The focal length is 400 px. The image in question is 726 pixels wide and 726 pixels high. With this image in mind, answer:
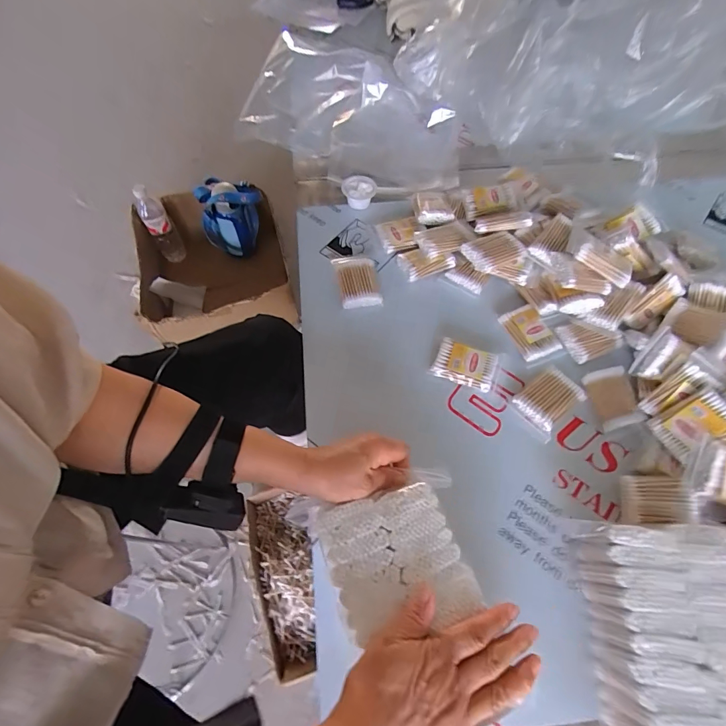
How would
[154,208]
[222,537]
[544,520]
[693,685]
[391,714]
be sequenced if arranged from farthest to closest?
[154,208] > [222,537] > [544,520] > [693,685] > [391,714]

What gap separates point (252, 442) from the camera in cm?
36.6

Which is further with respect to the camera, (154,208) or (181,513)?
(154,208)

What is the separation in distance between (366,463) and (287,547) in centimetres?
50.6

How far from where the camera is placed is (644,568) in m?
0.35

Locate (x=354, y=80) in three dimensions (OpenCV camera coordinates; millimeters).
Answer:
(-17, -543, 775)

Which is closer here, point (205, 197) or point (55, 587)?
point (55, 587)

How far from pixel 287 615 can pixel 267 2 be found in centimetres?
133.5

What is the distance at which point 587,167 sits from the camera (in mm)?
684

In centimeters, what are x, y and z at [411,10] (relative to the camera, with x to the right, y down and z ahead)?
(9.5, -68.4, 78.4)

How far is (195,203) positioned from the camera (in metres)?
1.05

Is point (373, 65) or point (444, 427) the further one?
point (373, 65)

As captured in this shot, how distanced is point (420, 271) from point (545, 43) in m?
0.42

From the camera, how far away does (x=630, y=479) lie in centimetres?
43.7

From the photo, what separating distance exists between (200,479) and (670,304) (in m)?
0.59

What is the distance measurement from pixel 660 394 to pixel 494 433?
0.639 ft

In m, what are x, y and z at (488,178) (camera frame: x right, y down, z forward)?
(0.211, -0.310, 0.678)

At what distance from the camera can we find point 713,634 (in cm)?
33.1

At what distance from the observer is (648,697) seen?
31.5cm

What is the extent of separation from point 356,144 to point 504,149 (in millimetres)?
253

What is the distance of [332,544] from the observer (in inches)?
14.09

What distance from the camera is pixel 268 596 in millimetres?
734

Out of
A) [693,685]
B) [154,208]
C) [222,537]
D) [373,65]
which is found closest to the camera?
[693,685]
